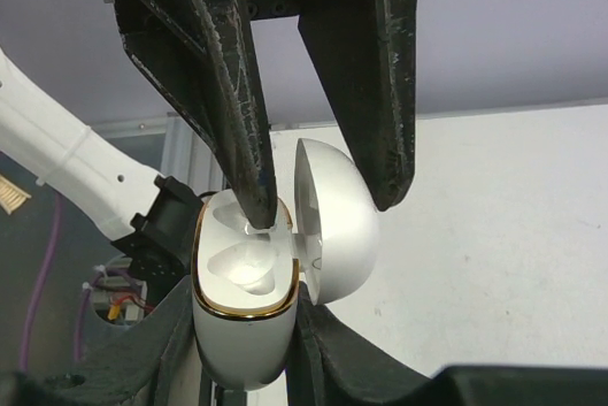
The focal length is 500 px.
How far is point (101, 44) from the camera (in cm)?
65.6
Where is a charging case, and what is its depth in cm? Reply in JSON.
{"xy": [252, 262], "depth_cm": 10.4}
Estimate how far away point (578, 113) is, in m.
0.66
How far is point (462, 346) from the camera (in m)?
0.50
